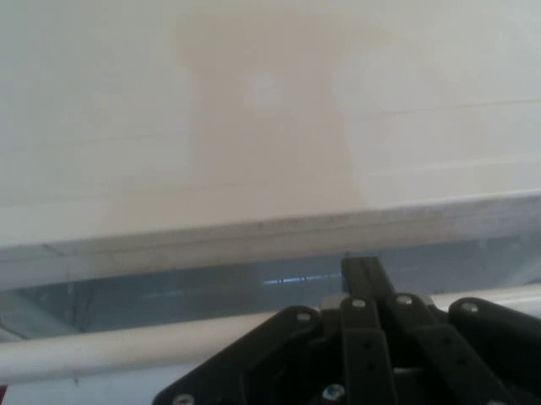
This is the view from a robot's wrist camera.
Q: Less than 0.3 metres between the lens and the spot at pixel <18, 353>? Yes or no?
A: Yes
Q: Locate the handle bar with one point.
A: <128, 351>
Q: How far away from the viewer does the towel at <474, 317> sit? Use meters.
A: This photo doesn't show any towel.
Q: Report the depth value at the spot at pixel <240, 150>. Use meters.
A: Approximately 0.264 metres
